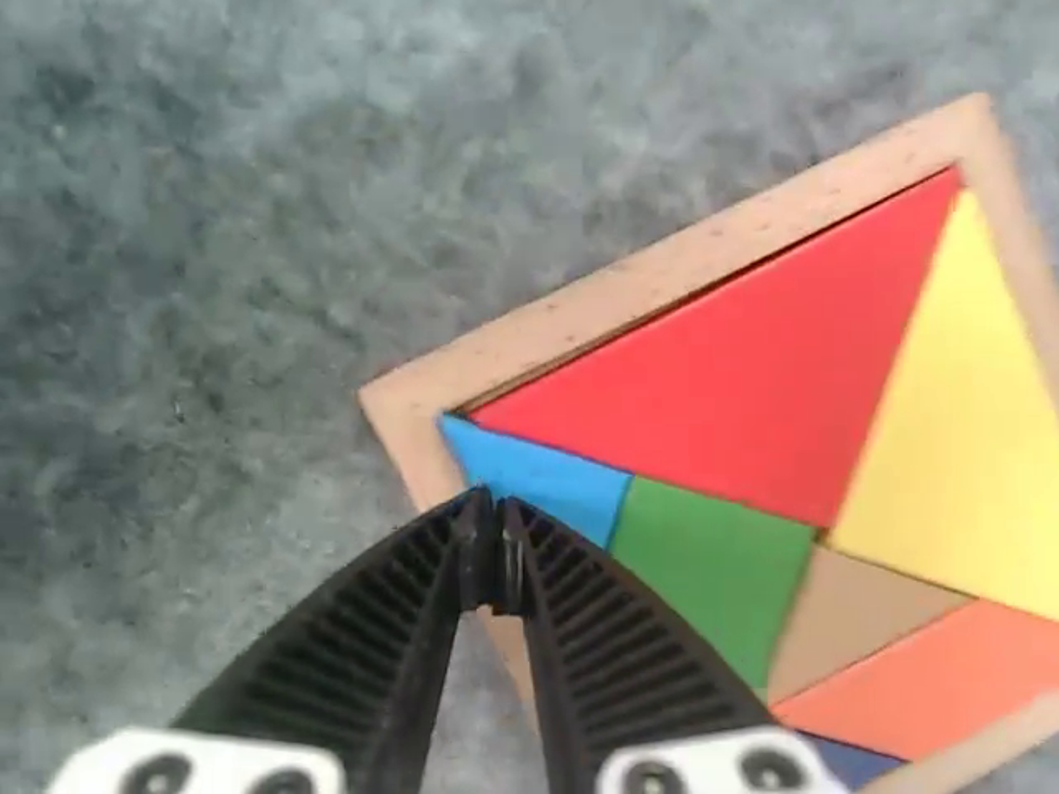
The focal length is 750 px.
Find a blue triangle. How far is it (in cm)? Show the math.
Location: (579, 492)
Endpoints: (452, 453), (617, 511)
Apparent size = sqrt((617 - 452)^2 + (511 - 453)^2) = 175 px
Actual size: about 3.0 cm
Distance from the camera = focal length * actual size / apparent size = 750 * 3.0 / 175 = 12.9 cm
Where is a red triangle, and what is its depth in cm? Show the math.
Location: (740, 397)
Endpoints: (713, 292), (830, 522)
Apparent size = sqrt((830 - 713)^2 + (522 - 292)^2) = 258 px
Actual size: about 4.6 cm
Distance from the camera = focal length * actual size / apparent size = 750 * 4.6 / 258 = 13.4 cm
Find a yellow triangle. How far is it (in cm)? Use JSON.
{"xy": [950, 505], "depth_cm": 13.6}
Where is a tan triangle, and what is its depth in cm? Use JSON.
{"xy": [854, 604], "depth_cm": 13.7}
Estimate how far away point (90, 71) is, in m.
0.115
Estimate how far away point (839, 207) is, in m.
0.128
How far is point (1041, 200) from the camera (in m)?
0.141
